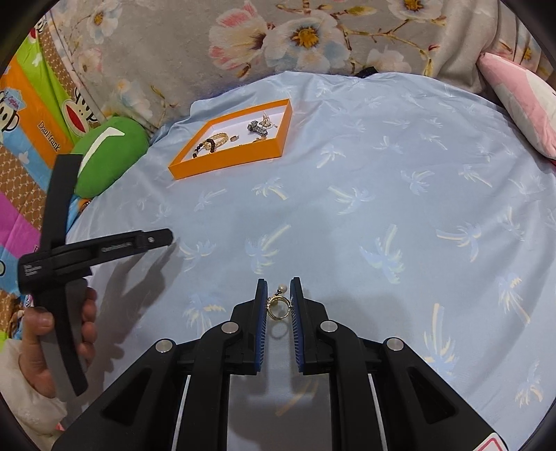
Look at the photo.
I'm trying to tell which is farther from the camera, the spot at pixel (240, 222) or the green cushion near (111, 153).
I'd go with the green cushion near (111, 153).
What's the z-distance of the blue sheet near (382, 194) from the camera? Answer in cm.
Around 19.9 cm.
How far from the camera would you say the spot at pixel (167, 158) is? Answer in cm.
Depth: 44.8 cm.
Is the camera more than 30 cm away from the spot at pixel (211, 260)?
no
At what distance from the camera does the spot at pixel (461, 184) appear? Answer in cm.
It's roughly 17.6 cm from the lens.
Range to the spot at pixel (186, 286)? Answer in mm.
Close to 189 mm.
